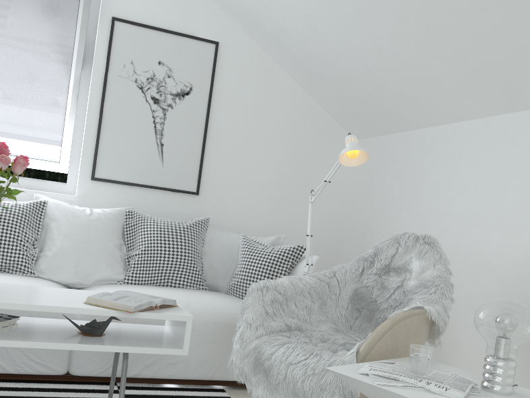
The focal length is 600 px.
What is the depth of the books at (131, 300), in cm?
245.7
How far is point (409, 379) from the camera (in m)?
1.780
